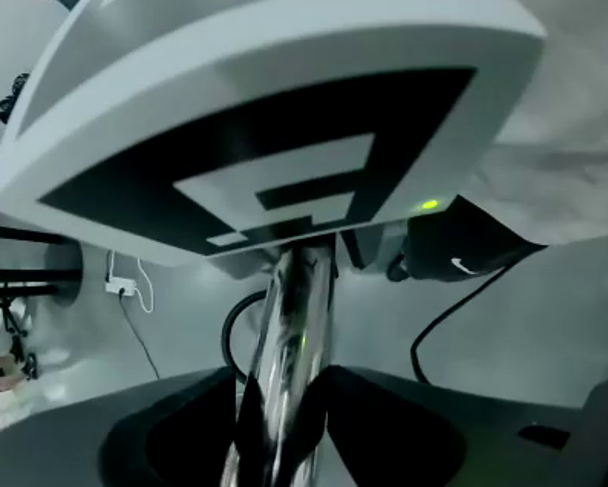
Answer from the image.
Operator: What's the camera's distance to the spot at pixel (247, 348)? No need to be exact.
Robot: Along the camera's viewing axis, the spot at pixel (247, 348) is 104 cm out.
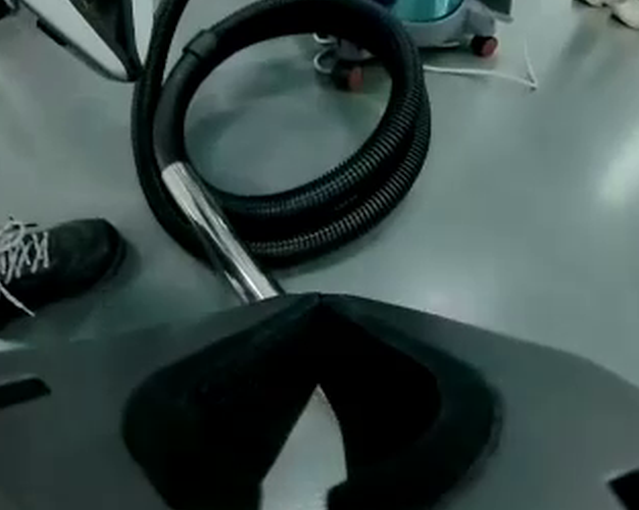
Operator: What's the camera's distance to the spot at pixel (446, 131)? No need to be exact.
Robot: Along the camera's viewing axis, the spot at pixel (446, 131) is 44 cm out.
